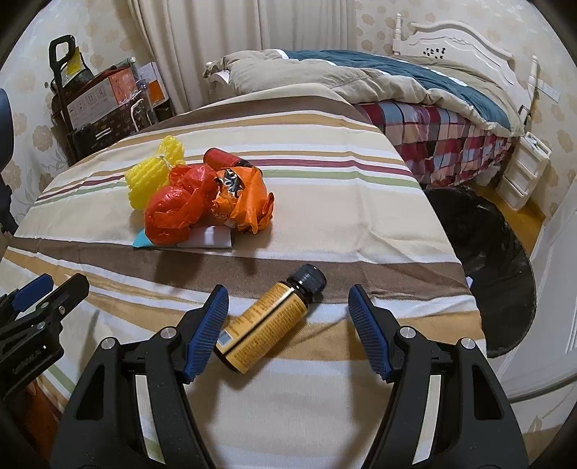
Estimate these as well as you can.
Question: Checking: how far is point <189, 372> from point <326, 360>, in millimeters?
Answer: About 72 millimeters, straight-line.

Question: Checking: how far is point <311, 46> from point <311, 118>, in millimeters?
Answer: About 2058 millimeters, straight-line.

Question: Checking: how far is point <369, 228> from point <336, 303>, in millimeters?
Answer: About 62 millimeters, straight-line.

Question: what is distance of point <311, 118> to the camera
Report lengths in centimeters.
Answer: Point <311, 118> sits about 28.2 centimeters away.

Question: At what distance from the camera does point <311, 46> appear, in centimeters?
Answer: Around 155.3 centimeters.

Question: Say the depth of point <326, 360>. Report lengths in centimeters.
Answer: Maybe 10.3 centimeters.

